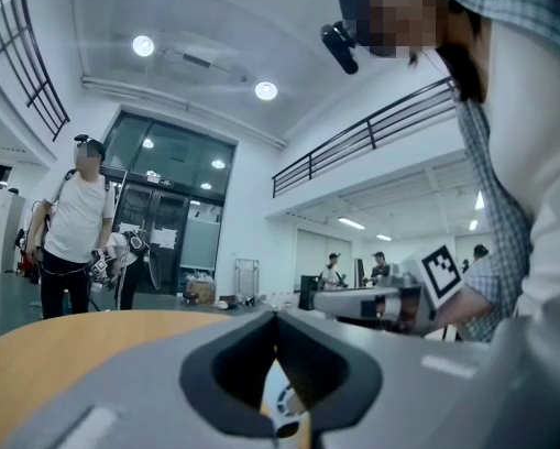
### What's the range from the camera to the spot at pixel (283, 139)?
I'd say 4.22 m.

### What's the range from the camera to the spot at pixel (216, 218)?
I'd say 3.40 m.

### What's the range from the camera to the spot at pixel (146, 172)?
I'd say 2.68 m.

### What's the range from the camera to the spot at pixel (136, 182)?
I'd say 2.55 m.

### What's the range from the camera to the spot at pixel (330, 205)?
I'd say 3.26 m.

